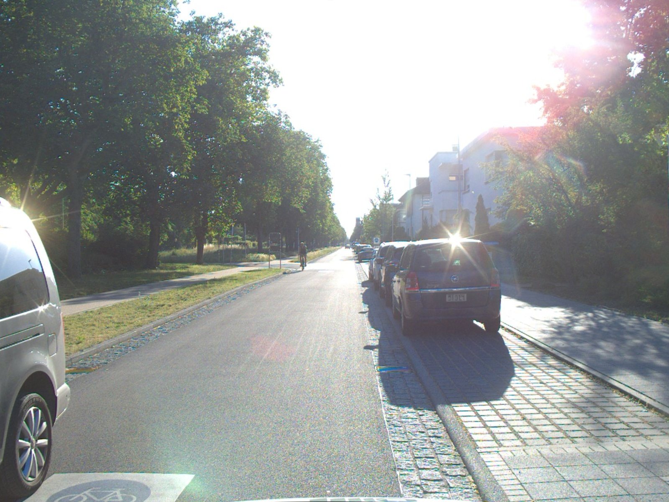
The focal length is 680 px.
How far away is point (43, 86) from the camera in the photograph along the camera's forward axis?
21.2 metres

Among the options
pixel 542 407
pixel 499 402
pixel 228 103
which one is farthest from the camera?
pixel 228 103

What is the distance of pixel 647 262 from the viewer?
16.8 meters

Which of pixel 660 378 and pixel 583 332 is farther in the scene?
pixel 583 332

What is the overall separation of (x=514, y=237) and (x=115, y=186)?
1935 cm

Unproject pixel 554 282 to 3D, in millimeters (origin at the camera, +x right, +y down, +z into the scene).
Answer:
(6869, 933, 21147)

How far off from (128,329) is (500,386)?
7.73 metres

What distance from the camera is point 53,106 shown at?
67.5 feet

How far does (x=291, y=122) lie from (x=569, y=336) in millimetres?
34157

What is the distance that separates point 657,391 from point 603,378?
940mm

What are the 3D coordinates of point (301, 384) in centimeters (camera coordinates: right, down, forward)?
(-38, 147, 778)

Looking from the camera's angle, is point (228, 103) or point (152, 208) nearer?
point (152, 208)

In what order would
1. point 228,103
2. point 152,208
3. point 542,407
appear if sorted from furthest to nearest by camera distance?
point 228,103 → point 152,208 → point 542,407

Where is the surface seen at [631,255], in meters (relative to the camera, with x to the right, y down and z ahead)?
(7.44, 0.11, 16.99)

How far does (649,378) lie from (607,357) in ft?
4.98

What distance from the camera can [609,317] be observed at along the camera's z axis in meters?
12.9

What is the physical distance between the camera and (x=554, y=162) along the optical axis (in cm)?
1966

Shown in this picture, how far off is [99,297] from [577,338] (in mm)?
13304

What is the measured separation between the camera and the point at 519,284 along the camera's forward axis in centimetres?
2293

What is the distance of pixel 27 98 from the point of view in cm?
2297

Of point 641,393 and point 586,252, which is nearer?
point 641,393

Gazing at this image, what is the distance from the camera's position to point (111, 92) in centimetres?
2628

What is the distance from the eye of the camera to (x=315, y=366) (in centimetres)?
901
